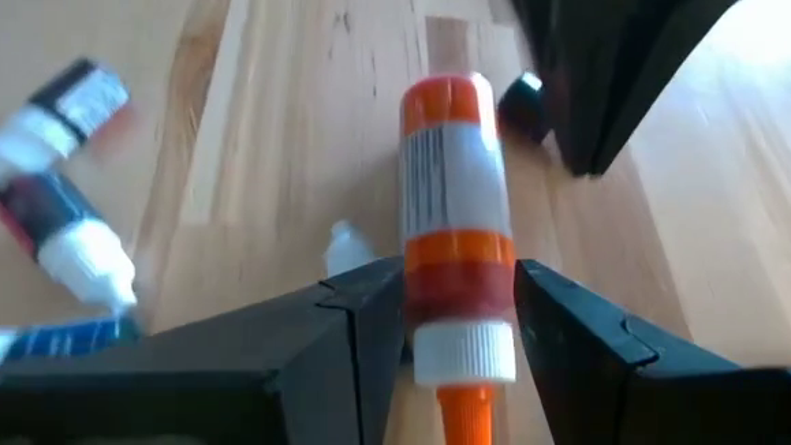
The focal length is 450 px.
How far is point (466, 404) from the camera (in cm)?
10.5
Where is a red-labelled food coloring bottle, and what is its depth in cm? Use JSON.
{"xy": [55, 224], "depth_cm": 12.0}
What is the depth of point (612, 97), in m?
0.12
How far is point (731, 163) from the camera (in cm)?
19.8
